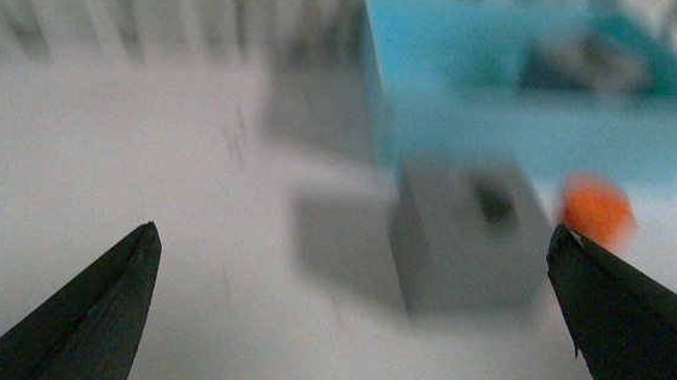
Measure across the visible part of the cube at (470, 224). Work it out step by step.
True size ~ 10.8 cm
Edges: (467, 314), (473, 162)
Size in the image = sqrt((473 - 467)**2 + (314 - 162)**2) = 152 px
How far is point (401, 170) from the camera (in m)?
0.370
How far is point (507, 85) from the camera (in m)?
0.585
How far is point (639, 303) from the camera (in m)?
0.075
